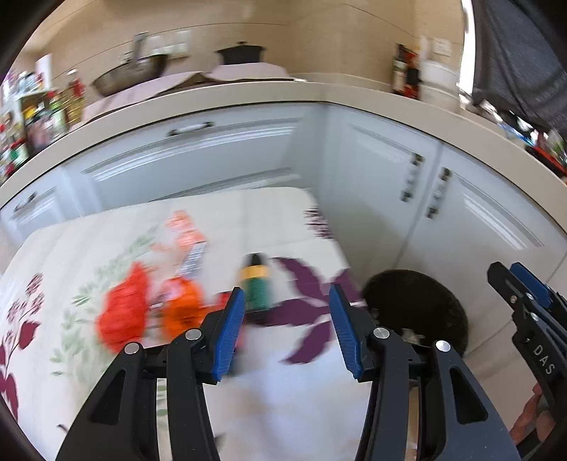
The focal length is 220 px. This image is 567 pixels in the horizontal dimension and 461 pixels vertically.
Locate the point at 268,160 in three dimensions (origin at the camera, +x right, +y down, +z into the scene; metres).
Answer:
(-0.055, -0.240, 0.640)

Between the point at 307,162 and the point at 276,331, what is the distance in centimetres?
63.9

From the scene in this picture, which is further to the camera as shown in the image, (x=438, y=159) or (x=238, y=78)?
(x=238, y=78)

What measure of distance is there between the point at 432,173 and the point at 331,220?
1.498 feet

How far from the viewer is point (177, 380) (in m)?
0.051

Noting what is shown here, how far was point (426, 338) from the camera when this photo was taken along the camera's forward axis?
1.386 ft

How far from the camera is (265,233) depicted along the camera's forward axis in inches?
10.72

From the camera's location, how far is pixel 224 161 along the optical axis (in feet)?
1.887

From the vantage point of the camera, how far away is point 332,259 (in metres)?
0.239

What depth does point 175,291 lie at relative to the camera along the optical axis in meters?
0.156

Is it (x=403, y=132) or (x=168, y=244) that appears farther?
(x=403, y=132)

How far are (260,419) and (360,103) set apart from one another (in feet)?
2.023

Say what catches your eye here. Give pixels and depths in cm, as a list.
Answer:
- small green bottle [256, 284]: 18.6 cm
- pale printed packet [188, 241]: 22.1 cm
- floral tablecloth [106, 234]: 26.8 cm

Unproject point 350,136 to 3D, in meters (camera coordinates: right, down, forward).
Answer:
(0.186, -0.294, 0.564)

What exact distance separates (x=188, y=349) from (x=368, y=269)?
0.688 meters

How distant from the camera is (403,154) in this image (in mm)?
424

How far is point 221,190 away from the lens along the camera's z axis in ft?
2.060
